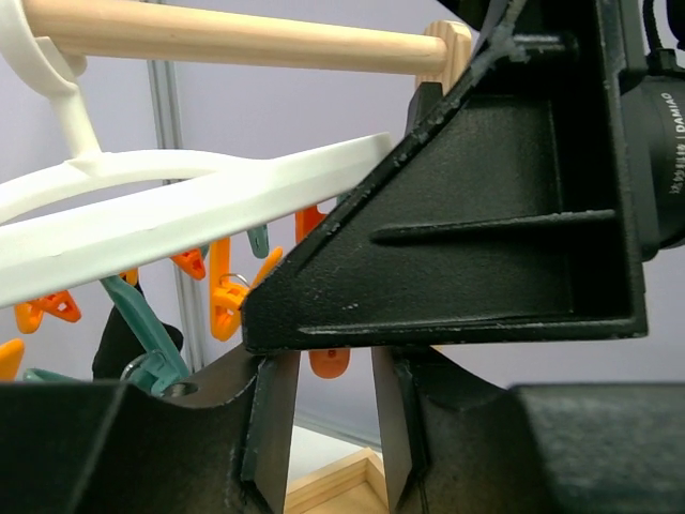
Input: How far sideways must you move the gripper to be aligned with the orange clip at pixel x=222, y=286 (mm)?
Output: left 58
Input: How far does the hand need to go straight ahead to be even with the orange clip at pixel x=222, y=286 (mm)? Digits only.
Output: 40
